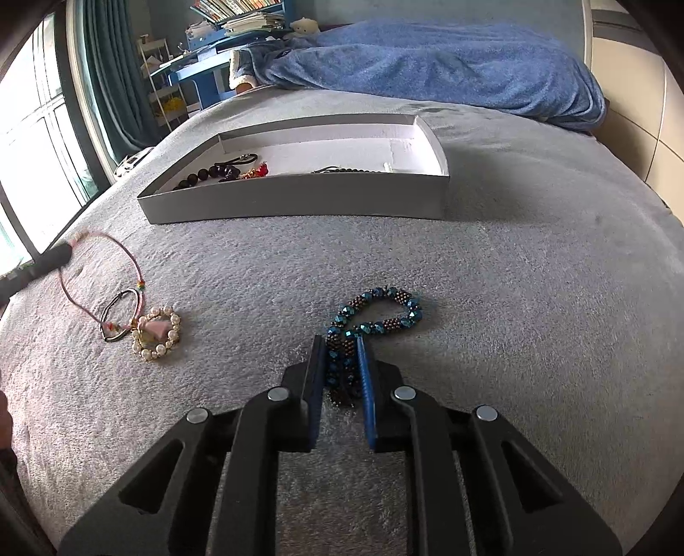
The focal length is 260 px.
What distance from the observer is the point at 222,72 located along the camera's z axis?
136.0 cm

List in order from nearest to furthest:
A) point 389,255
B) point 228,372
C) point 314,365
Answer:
point 314,365 < point 228,372 < point 389,255

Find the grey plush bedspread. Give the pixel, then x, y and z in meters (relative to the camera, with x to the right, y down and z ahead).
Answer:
(535, 300), at (0.122, 0.012, 0.130)

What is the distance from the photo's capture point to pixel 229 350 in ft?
0.420

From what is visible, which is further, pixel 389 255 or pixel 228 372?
pixel 389 255

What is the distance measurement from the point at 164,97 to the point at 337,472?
239.5cm

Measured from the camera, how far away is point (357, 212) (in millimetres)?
193

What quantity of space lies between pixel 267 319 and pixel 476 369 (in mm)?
111

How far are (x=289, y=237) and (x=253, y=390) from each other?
11.1 centimetres

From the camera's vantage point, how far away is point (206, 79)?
4.208 ft

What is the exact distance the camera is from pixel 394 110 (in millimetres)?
438

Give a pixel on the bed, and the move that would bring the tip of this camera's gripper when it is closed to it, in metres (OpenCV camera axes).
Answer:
[513, 300], offset (0.103, -0.025, 0.003)

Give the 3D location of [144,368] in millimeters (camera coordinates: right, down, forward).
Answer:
(-117, 53, 120)

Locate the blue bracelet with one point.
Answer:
(376, 312)

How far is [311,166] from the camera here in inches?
10.42

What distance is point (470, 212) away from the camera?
19.3 cm

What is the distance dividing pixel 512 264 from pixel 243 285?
0.180m

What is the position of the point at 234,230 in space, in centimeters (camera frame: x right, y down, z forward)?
(-8.5, -4.1, 20.1)

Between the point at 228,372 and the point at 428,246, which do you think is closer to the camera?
the point at 228,372

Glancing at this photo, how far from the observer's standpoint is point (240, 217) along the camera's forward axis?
0.210 meters
